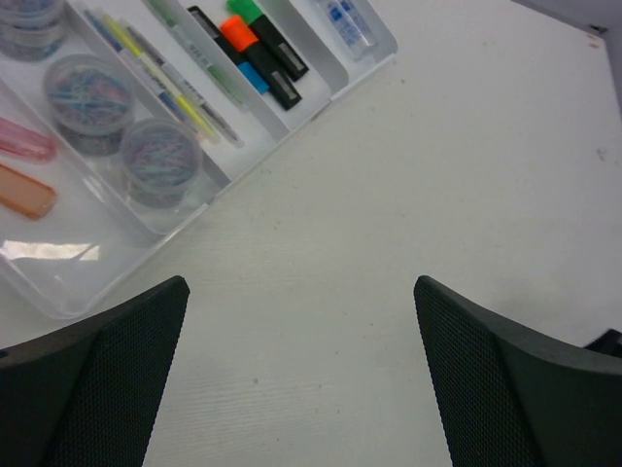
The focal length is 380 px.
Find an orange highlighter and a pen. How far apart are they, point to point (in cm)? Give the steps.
Orange highlighter: at (24, 195), depth ≈ 28.3 cm
Pen: at (192, 94), depth ≈ 35.7 cm
Difference across the image ≈ 14.6 cm
Depth difference = 35.7 - 28.3 = 7.4 cm
Distance = √(difference across the image² + depth difference²) = √(14.6² + 7.4²) = 16.4 cm
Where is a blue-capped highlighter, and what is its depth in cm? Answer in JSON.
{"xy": [245, 67], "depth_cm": 37.8}
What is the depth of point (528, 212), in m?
0.553
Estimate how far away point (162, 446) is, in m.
0.303
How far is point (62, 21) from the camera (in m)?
0.300
